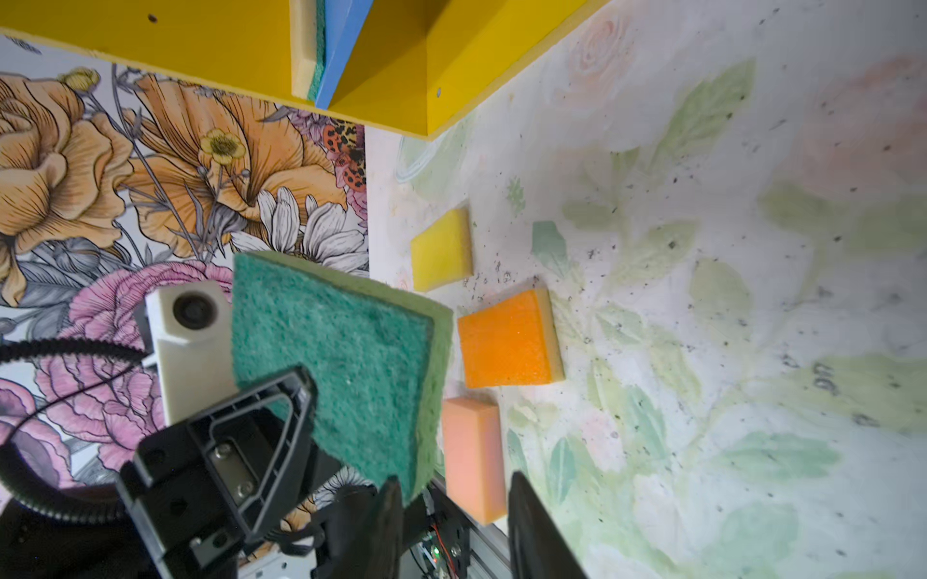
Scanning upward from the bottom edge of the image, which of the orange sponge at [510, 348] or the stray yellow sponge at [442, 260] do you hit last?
the stray yellow sponge
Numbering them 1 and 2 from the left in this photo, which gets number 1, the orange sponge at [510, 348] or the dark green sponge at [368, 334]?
the dark green sponge
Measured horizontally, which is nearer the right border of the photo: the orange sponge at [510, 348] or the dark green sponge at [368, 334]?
the orange sponge
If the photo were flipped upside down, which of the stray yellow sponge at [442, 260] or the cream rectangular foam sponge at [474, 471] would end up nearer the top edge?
the cream rectangular foam sponge
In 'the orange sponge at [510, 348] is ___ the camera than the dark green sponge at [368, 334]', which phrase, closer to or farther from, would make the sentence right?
farther from
